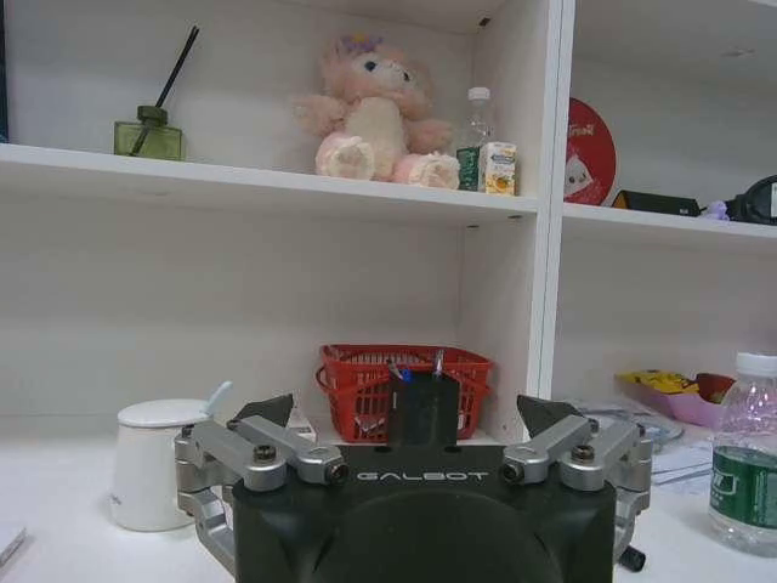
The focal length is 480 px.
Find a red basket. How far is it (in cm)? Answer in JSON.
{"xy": [355, 377], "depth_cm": 63.7}
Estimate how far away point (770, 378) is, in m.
0.431
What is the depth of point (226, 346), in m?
0.763
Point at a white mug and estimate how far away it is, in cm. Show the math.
Location: (143, 494)
Edge pixels: (153, 530), (165, 400)
Span in the image = √((165 - 153)² + (530 - 400)²) = 131 px
True span ≈ 11.3 cm
Depth = focal length · true span / span in the image = 480 · 11.3 / 131 = 41.4 cm
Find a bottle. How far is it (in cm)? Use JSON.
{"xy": [743, 492], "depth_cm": 42.3}
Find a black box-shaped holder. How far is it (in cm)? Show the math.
Location: (425, 403)
Edge pixels: (390, 409), (458, 409)
Span in the image = 458 - 390 = 68 px
True span ≈ 8.4 cm
Depth = focal length · true span / span in the image = 480 · 8.4 / 68 = 59.3 cm
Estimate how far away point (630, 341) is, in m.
0.956
